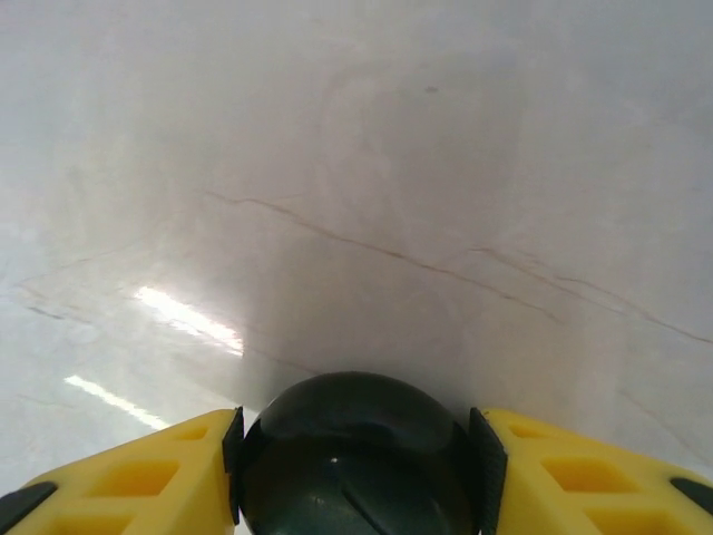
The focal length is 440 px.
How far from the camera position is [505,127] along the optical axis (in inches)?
2.97

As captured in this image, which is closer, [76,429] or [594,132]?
[594,132]

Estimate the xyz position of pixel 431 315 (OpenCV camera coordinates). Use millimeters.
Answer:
(16, 9, 88)

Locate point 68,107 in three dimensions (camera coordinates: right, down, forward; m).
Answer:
(-0.057, -0.033, 0.088)

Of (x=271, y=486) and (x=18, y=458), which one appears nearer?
(x=271, y=486)

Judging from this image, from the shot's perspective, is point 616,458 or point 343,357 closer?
point 616,458

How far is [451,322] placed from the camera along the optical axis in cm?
8.8

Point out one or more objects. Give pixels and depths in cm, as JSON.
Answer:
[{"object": "table", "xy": [446, 167], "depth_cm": 7.9}, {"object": "round black case", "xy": [357, 468], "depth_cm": 7.5}]

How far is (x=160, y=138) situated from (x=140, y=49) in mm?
16

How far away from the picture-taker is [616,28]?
0.225 ft

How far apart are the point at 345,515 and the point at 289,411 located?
0.067 ft

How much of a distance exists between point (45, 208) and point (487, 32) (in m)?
0.097

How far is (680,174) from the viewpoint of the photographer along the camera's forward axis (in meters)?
0.073

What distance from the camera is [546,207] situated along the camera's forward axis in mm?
78

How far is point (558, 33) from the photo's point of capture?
0.230 ft

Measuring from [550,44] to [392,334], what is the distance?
2.33 inches

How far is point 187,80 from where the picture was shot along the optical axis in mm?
82

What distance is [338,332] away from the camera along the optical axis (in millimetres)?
93
